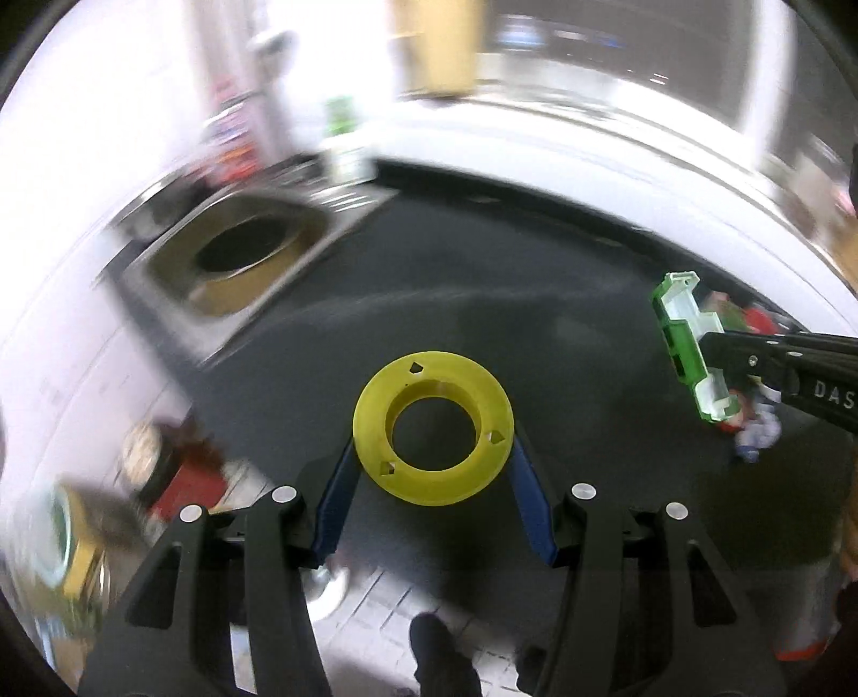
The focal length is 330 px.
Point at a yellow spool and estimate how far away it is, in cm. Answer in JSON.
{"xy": [430, 373], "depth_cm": 12.1}
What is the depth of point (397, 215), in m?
0.493
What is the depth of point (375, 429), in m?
0.111
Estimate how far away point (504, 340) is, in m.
0.339
